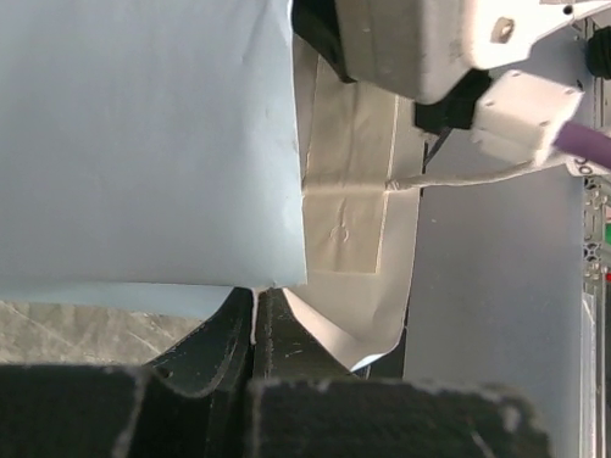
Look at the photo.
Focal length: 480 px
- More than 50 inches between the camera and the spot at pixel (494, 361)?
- nope
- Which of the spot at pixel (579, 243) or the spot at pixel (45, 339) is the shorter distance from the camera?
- The closer one is the spot at pixel (45, 339).
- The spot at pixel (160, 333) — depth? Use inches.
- 14.2 inches.
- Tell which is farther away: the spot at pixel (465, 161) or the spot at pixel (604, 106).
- Farther: the spot at pixel (604, 106)
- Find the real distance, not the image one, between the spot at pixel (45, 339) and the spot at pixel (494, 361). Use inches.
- About 20.1 inches, straight-line.
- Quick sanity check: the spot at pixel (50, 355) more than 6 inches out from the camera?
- yep
